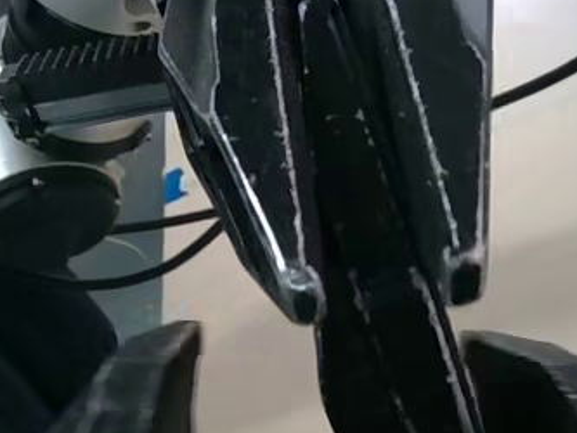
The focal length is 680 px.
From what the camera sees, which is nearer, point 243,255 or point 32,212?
point 243,255

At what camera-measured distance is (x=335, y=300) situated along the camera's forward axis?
8.5cm

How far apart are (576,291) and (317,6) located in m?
0.287

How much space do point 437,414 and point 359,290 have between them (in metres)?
0.018

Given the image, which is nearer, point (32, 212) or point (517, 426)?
point (517, 426)

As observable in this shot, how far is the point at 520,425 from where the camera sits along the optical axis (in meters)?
0.074

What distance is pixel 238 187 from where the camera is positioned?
0.076 m

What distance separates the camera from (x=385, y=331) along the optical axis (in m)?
0.084

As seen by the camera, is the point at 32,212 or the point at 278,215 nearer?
the point at 278,215

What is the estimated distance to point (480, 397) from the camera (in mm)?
82

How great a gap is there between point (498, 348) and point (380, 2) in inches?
1.78

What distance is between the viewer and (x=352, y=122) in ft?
0.278

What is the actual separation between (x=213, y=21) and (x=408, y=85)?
2.9 centimetres

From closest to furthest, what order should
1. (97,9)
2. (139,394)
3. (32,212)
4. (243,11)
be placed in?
1. (139,394)
2. (243,11)
3. (97,9)
4. (32,212)

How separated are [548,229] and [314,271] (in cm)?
33.2

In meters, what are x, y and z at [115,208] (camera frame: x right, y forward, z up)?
(-0.074, 0.290, 0.003)

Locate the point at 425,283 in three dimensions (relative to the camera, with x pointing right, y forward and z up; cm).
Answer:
(1.7, 8.4, -0.8)

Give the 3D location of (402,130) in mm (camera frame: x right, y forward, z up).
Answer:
(13, 80, 10)

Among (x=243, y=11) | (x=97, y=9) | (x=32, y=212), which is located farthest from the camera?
(x=32, y=212)

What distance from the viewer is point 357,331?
84 millimetres

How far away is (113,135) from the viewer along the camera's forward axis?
267 millimetres

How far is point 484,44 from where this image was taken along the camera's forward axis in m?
0.083
